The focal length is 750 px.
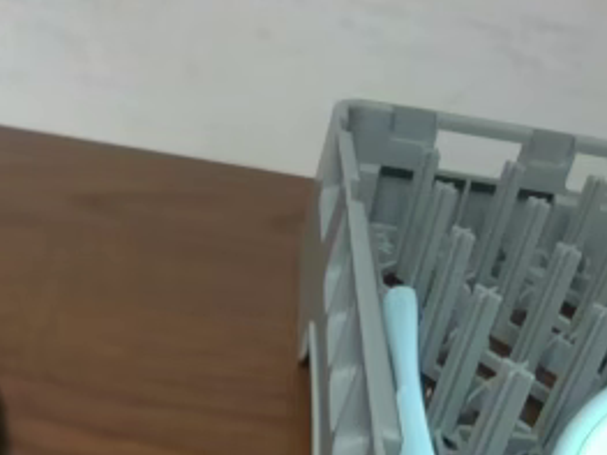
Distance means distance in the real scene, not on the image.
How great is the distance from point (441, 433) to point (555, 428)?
0.179 feet

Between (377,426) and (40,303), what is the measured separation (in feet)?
0.835

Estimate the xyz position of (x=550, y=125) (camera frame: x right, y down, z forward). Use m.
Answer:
(0.194, -0.079, 0.603)

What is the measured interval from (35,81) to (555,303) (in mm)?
427

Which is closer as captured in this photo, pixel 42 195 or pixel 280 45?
pixel 42 195

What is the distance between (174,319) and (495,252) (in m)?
0.206

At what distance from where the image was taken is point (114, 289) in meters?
0.431

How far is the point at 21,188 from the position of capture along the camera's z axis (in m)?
0.520

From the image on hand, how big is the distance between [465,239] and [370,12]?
252mm

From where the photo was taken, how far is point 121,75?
0.590 m

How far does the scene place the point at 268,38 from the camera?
57.7 cm

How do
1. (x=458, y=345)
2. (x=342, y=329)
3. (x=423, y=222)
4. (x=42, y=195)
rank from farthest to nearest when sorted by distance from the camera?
(x=42, y=195) > (x=423, y=222) > (x=458, y=345) > (x=342, y=329)

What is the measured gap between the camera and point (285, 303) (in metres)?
0.451

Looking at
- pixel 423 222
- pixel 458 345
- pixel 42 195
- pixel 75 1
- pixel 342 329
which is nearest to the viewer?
pixel 342 329

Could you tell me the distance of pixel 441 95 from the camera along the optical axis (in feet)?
1.948

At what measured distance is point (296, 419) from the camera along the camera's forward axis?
361mm

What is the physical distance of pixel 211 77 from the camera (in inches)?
23.24

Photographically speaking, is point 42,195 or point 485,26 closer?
point 42,195

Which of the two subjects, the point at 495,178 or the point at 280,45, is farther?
the point at 280,45

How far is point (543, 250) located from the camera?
1.572 ft

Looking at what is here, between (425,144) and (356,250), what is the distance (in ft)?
0.621

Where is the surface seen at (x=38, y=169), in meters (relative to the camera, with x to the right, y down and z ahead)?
(-0.197, -0.042, 0.551)

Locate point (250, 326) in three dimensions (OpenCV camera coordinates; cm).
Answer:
(-3.1, 5.7, 42.5)
